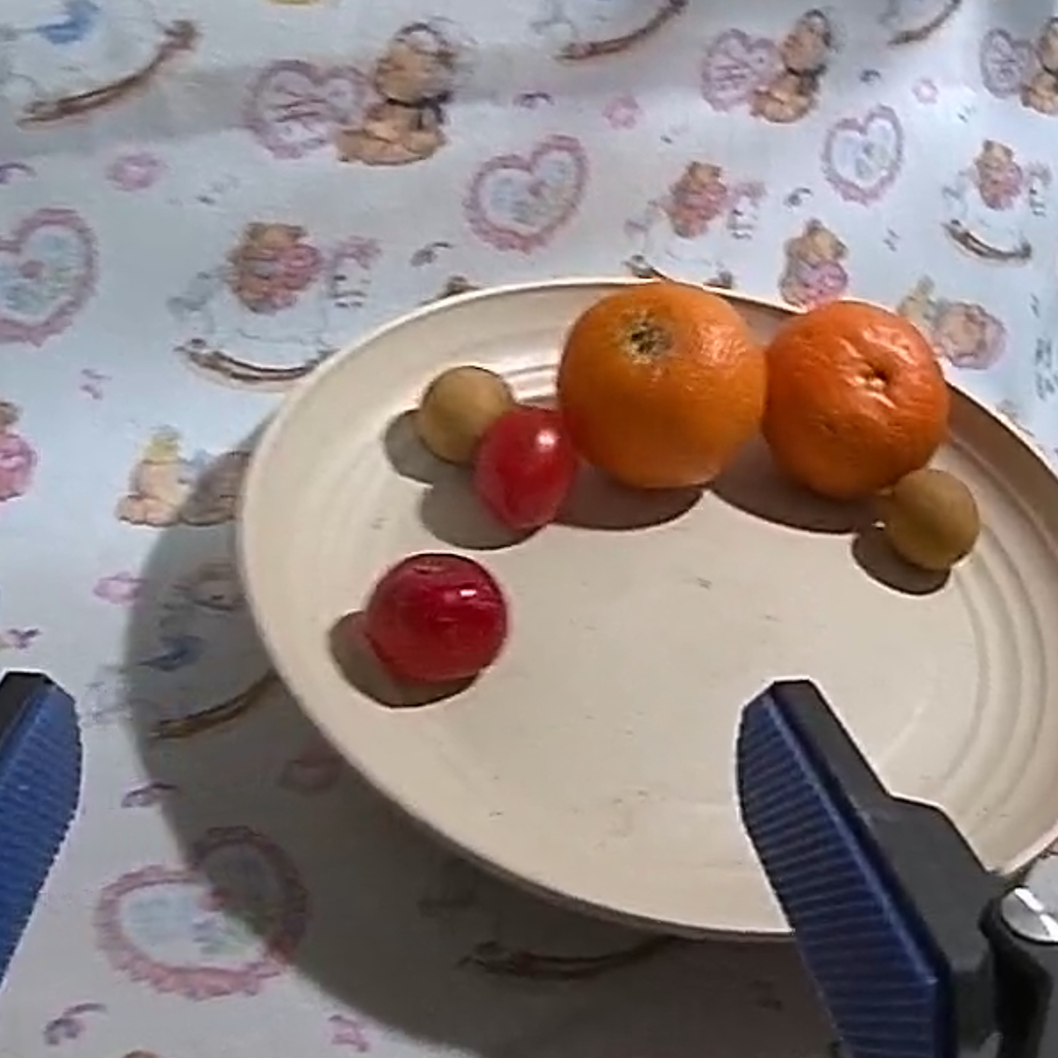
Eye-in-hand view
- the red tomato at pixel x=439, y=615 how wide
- Just about 0.026 m.
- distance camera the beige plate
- I'd estimate 0.194 m.
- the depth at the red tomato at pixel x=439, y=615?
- Roughly 0.201 m.
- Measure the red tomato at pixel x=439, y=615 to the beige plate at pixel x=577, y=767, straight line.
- Estimated: 0.039 m.
